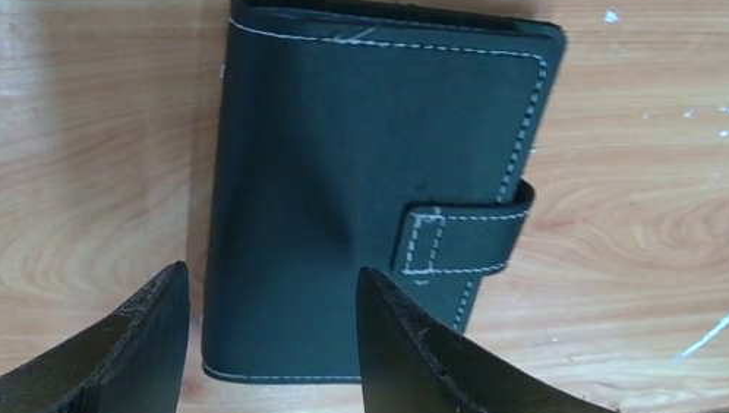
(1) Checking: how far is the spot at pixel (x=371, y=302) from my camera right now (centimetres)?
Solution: Looks like 12.8 cm.
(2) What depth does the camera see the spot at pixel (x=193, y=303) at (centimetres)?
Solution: That's 17.7 cm.
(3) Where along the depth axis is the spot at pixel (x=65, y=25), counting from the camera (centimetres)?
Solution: It's 12.5 cm away.
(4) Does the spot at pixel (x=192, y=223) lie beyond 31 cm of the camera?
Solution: no
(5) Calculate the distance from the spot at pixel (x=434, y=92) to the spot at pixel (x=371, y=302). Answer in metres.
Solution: Estimated: 0.047 m.
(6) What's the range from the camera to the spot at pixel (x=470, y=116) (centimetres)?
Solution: The spot at pixel (x=470, y=116) sits about 14.4 cm away.
